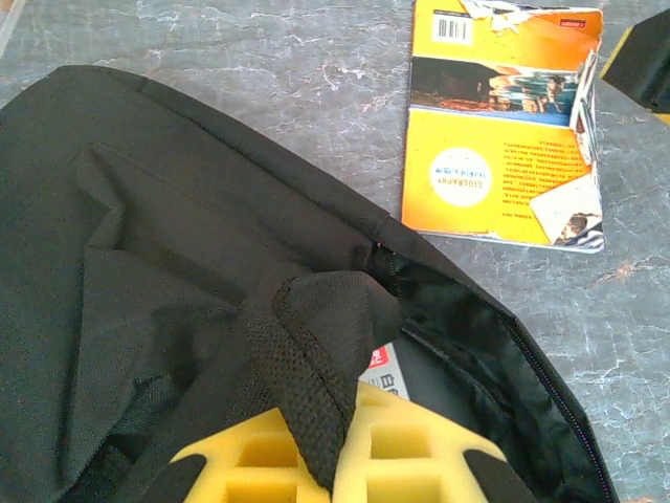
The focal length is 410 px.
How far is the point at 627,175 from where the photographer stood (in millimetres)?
350

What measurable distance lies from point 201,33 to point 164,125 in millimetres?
110

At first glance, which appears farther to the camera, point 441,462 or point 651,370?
point 651,370

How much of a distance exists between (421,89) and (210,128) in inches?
7.07

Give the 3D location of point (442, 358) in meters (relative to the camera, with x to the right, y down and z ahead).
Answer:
(0.078, 0.073, 0.284)

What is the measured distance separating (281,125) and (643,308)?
329 millimetres

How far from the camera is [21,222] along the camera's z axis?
0.284 meters

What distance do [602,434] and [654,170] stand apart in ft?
0.742

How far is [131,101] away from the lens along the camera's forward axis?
1.025 ft

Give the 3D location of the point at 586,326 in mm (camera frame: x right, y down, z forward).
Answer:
(202, 58, 321)

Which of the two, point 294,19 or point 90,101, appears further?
point 294,19

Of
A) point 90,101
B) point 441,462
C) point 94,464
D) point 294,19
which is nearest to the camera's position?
point 441,462

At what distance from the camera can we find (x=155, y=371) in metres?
0.257

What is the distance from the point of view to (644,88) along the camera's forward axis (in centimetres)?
25.0

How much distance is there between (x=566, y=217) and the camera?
0.335 metres

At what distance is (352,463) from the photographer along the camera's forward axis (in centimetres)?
6.0

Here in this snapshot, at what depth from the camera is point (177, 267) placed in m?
0.284
